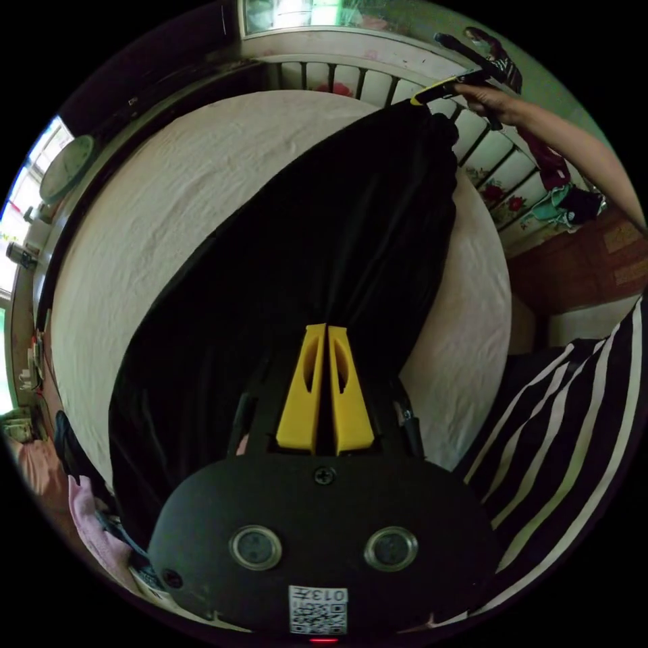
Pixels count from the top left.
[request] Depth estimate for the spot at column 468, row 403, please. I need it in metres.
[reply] 0.223
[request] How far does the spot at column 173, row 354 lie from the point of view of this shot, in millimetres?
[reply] 203
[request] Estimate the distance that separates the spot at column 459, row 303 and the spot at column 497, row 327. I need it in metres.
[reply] 0.094
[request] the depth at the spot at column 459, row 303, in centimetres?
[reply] 23.7
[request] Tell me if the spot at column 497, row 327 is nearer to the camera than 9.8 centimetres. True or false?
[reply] False
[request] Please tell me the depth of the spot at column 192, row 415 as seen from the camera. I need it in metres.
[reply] 0.200
